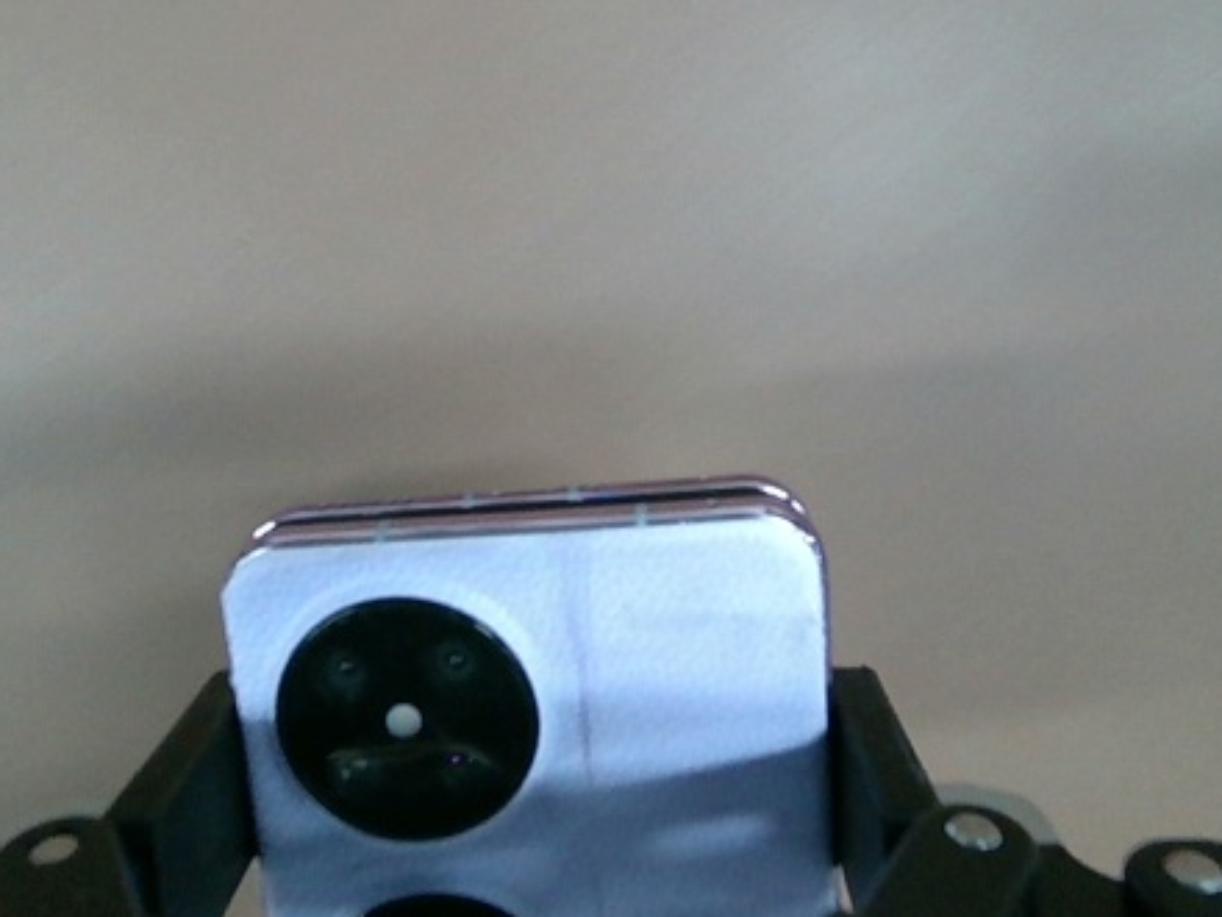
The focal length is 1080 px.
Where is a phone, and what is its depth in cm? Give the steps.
Position in the image: (529, 709)
Edge pixels: (247, 750), (827, 719)
Size in pixels = sqrt((827 - 247)^2 + (750 - 719)^2) = 581 px
Physical size: about 7.2 cm
Distance = focal length * physical size / size in pixels = 1080 * 7.2 / 581 = 13.4 cm
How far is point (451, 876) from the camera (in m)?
0.133
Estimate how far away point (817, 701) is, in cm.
13.1
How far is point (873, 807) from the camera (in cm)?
11.9
